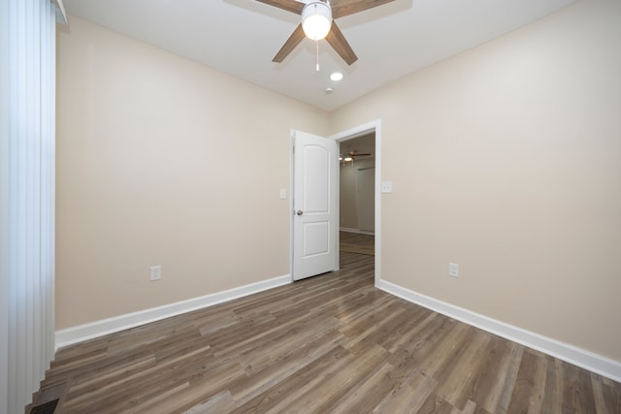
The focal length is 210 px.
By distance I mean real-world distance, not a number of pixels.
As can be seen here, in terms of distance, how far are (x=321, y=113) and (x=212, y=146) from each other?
1760mm

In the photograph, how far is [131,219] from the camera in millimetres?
1829

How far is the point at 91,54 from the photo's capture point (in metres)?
1.66

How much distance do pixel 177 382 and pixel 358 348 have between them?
1204 mm

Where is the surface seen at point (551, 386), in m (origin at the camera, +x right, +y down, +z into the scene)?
(1.44, 1.07, 1.25)

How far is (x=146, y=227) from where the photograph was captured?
1.89m

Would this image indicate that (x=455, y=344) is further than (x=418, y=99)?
No

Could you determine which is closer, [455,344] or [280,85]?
[455,344]

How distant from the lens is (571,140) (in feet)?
4.80

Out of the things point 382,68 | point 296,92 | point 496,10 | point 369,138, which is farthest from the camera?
point 369,138

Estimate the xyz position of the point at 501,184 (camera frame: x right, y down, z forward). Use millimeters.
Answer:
(1598, -187, 1748)

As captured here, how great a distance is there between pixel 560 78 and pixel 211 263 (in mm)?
3327

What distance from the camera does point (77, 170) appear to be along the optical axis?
5.32 ft

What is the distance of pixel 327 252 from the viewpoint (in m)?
3.14

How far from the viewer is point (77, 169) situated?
1.62 metres

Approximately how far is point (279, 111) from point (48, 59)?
76.0 inches

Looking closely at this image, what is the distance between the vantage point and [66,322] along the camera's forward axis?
5.22ft

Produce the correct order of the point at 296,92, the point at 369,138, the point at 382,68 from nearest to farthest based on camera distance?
the point at 382,68 → the point at 296,92 → the point at 369,138

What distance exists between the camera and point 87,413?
1075 millimetres

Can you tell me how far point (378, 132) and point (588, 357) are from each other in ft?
8.21

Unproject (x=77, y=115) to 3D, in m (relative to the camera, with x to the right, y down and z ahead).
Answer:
(-1.81, -0.71, 1.62)

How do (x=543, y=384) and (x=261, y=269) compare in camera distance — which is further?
(x=261, y=269)

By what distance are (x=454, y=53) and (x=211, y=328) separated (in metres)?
3.36
